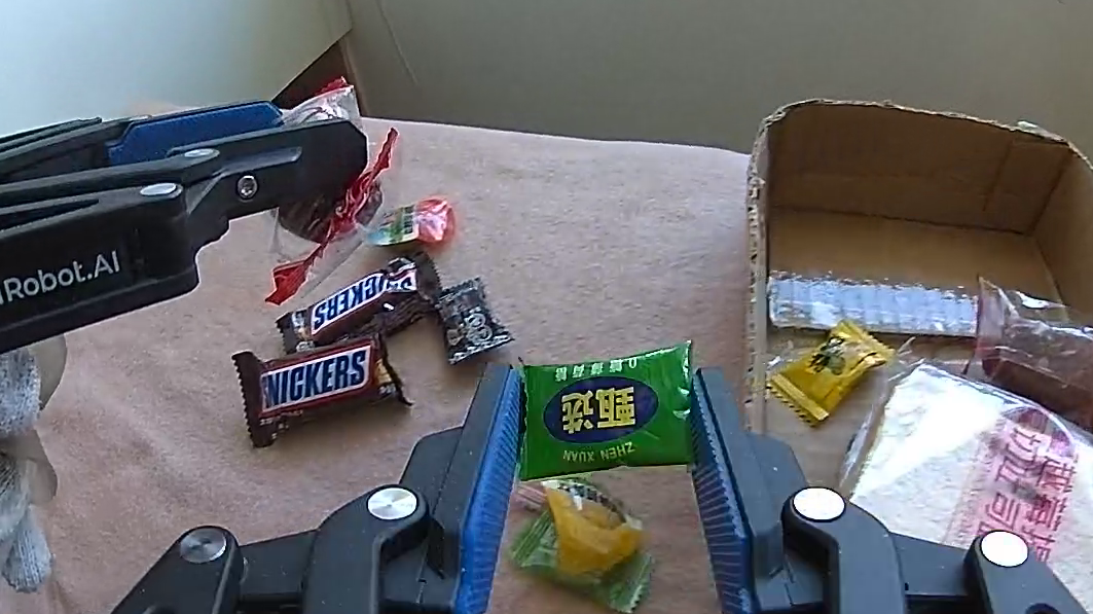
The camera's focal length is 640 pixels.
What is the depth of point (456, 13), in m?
0.775
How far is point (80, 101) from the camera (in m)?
0.444
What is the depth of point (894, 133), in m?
0.274
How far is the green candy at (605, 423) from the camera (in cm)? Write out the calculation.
Real size ≈ 2.0 cm
Edge pixels: (599, 361), (610, 467)
Size in pixels = √((610 - 599)² + (467 - 361)²) = 107 px
Distance = focal length × real size / size in pixels = 640 × 2.0 / 107 = 12.0 cm
